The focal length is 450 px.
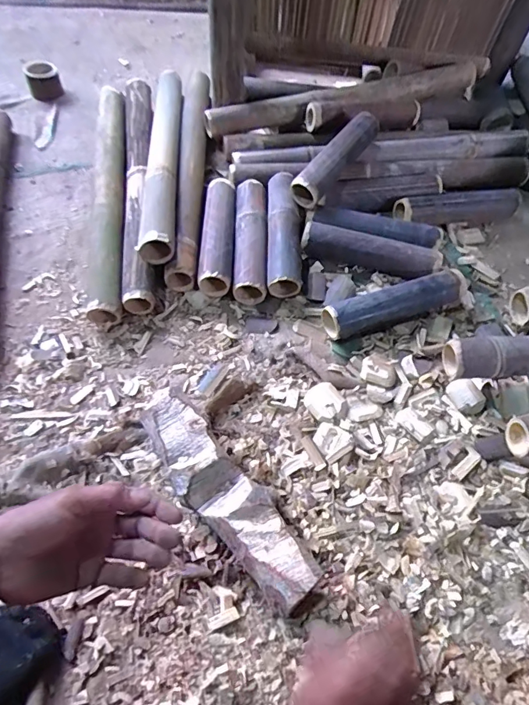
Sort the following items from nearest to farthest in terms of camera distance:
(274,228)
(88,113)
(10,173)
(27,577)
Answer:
(27,577), (274,228), (10,173), (88,113)

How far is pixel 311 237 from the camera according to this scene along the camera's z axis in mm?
823

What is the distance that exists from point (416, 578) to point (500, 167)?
0.87 meters

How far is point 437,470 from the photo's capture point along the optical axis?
0.66 metres

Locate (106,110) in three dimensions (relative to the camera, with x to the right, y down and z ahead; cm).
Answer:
(-33.0, -50.8, 98.0)

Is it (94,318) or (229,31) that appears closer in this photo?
(94,318)

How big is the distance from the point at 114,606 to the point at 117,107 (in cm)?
94.6

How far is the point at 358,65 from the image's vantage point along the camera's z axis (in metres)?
1.17

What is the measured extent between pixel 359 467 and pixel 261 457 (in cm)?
14.5

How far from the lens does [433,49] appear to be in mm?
1088

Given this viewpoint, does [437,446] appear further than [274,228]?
No

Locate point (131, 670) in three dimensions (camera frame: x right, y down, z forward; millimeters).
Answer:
(-156, 377, 523)

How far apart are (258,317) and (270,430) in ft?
0.71

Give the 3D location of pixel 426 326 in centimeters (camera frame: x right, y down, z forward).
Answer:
(28.4, -4.6, 78.8)

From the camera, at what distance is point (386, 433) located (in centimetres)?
69.3

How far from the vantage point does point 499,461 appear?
671 millimetres

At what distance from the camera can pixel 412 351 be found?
2.498 feet

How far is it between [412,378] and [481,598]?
325 mm

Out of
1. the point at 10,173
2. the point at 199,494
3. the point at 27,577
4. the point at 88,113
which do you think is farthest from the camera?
the point at 88,113

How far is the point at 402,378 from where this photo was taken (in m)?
0.73

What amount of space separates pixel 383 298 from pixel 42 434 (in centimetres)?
57.7

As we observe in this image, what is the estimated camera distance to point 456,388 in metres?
0.73
